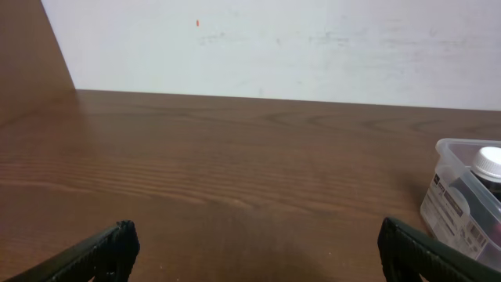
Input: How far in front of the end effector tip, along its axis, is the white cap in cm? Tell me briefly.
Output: 12.4 cm more.
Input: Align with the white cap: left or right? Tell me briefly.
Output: Confirmed: right.
